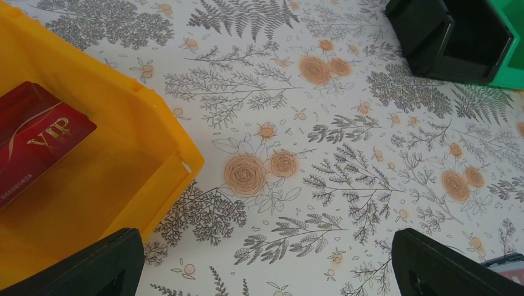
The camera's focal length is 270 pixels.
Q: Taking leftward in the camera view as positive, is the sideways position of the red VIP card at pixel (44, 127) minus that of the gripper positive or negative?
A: positive
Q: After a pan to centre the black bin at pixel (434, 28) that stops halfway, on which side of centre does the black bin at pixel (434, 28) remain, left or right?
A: right
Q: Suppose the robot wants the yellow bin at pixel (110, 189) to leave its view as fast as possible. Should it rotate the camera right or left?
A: right
